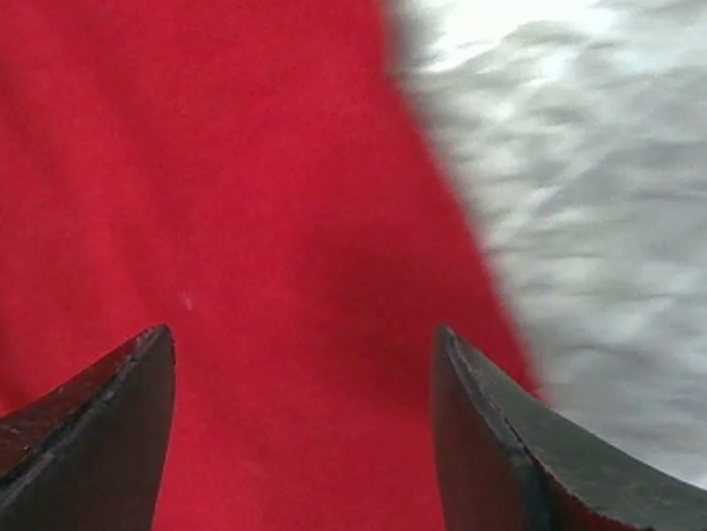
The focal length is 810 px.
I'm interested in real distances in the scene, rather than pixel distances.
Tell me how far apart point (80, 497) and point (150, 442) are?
0.035 metres

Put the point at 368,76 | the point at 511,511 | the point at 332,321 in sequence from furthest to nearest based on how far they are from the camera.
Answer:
1. the point at 332,321
2. the point at 368,76
3. the point at 511,511

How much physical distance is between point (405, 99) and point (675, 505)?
0.109 metres

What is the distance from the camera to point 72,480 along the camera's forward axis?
3.59 inches

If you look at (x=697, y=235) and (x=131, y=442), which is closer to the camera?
(x=131, y=442)

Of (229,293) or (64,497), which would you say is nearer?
(64,497)

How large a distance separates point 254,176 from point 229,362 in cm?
4.6

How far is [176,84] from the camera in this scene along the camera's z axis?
6.87 inches

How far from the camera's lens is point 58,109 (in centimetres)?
18.1

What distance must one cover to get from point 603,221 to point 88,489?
11.9cm

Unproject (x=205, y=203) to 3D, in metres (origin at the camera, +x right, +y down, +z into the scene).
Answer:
(-0.034, -0.014, 0.181)

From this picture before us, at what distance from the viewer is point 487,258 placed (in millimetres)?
178

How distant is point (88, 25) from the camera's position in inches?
6.86

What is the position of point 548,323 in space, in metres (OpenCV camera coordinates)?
(0.043, 0.013, 0.181)

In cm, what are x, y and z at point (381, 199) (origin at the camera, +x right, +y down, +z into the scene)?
(0.6, -1.4, 17.2)

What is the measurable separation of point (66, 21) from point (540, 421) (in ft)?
0.448

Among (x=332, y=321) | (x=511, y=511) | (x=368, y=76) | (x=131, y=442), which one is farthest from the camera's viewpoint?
(x=332, y=321)

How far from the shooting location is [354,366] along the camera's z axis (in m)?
0.187

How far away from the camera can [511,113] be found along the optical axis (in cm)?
16.9

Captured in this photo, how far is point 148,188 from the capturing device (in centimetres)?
18.3

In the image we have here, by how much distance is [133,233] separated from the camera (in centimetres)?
18.7

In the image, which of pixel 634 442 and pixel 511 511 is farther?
pixel 634 442

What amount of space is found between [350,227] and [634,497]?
109 millimetres
